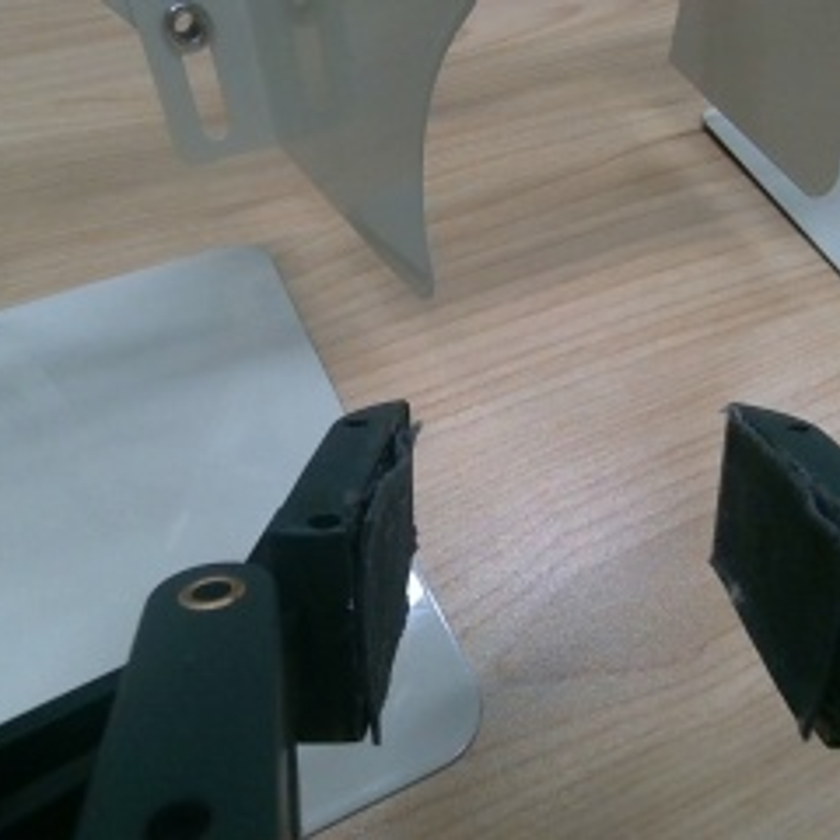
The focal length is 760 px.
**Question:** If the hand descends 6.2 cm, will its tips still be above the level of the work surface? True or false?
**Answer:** False.

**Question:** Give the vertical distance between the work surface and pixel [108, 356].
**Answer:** 0.0 cm.

